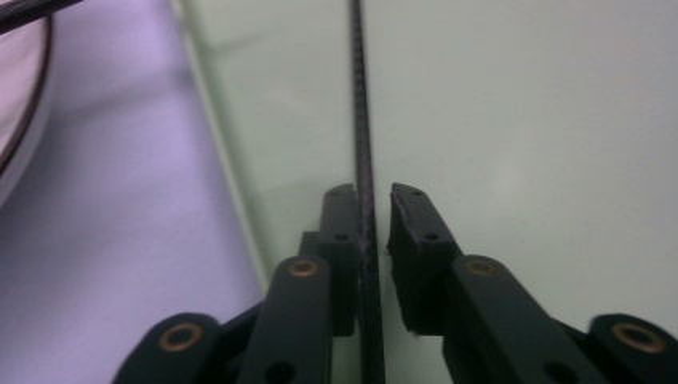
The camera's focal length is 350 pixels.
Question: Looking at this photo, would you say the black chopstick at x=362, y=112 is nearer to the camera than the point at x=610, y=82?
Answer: Yes.

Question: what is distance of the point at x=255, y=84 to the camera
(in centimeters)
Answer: That's 12.1 centimeters.

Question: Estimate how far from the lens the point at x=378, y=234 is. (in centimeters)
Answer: 9.9 centimeters, roughly.

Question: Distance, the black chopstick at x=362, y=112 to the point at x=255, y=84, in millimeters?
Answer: 39 millimeters

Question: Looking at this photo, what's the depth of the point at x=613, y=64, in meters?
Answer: It's roughly 0.163 meters from the lens.

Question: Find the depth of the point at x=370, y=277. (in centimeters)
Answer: About 9.2 centimeters.

